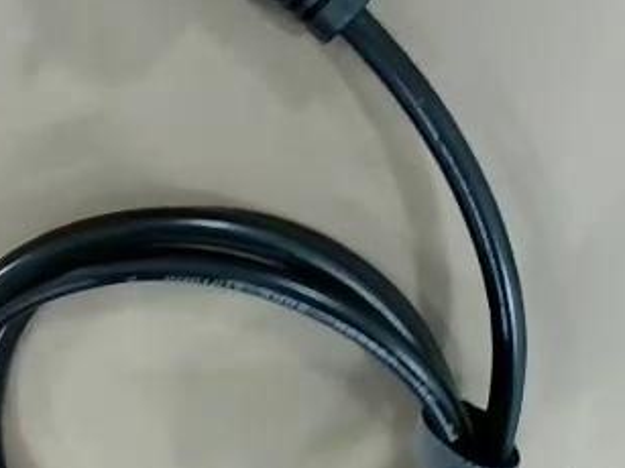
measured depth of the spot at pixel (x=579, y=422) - 6 inches
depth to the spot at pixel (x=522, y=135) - 6 inches
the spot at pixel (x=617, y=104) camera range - 6 inches
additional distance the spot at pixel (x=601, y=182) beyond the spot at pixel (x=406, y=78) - 1 inch
